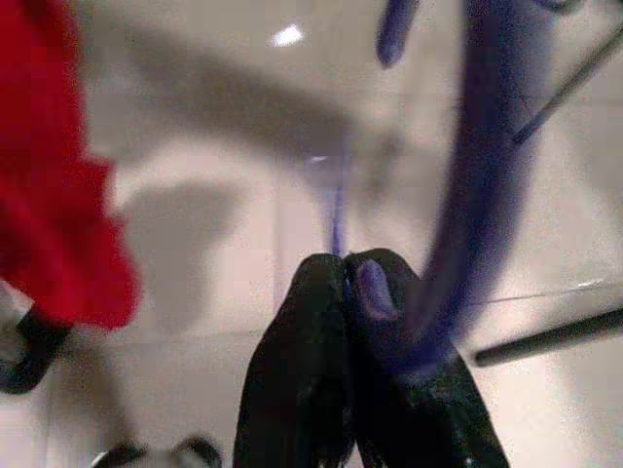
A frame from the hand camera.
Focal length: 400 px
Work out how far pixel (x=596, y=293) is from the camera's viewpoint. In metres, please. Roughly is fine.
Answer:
Roughly 0.89 m from the viewpoint.
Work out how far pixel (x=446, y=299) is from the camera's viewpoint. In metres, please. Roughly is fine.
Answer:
Roughly 0.08 m from the viewpoint.
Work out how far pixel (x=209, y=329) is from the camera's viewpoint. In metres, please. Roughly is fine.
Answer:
Roughly 0.68 m from the viewpoint.
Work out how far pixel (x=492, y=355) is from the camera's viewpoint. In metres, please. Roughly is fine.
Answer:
Roughly 0.78 m from the viewpoint.
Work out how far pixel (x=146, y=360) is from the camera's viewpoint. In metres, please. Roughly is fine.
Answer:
Roughly 0.64 m from the viewpoint.
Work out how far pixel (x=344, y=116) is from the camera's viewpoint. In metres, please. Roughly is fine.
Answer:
Roughly 0.95 m from the viewpoint.
